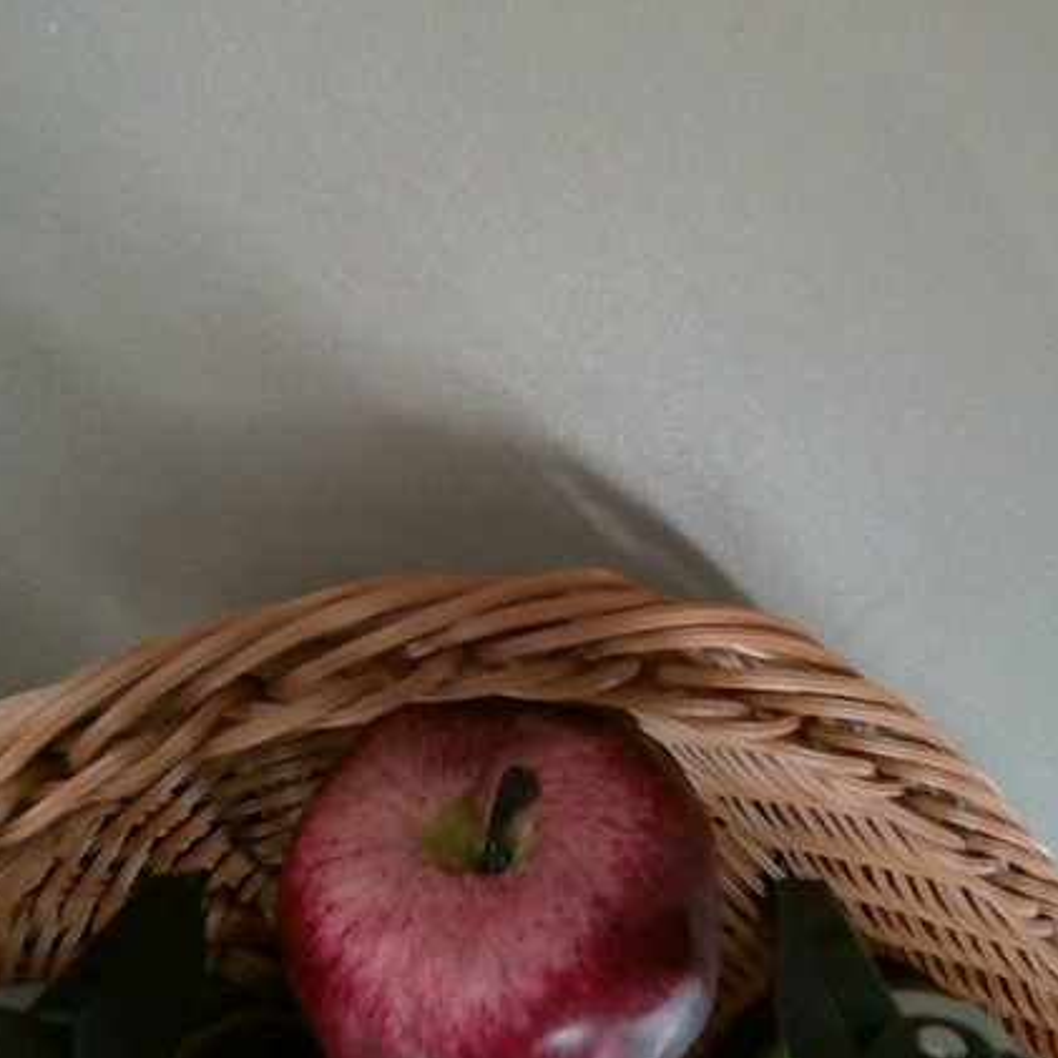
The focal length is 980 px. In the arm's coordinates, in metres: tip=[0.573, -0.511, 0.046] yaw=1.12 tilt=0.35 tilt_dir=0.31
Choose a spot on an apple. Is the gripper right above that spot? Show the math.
Apple: pixel (501, 888)
Spot straight below the gripper: (489, 934)
Error right in the image ≈ -0.001 m
Error up in the image ≈ 0.022 m
Image right, in the arm's axes = (cos(yaw), sin(yaw)) = (cos(1.12), sin(1.12)) = (0.436, 0.900)
Image up, in the arm's axes = (-sin(yaw), cos(yaw)) = (-0.900, 0.436)
Move = error right * image right + error up * image up = -0.001 * (0.436, 0.900) + 0.022 * (-0.900, 0.436) = (-0.020, 0.009) m
Target = tip + move = (0.573, -0.511) + (-0.020, 0.009) = (0.553, -0.502) m
Distance to move = sqrt((-0.020)^2 + 0.009^2) = 0.022 m
Lined up (within 0.02 m)? 0.022 >= 0.02, so no
